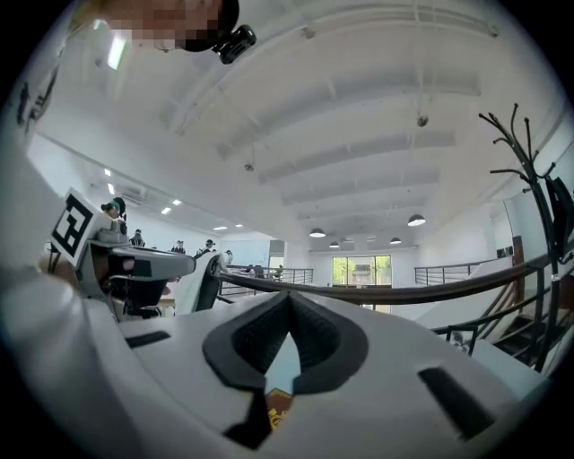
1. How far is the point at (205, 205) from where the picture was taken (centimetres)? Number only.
289.8
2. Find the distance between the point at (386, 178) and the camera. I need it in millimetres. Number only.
3428
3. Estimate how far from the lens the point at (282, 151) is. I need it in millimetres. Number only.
3118
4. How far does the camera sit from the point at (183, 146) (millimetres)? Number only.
2275
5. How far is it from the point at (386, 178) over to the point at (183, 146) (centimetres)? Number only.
535.7
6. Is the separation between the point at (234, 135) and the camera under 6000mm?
Yes
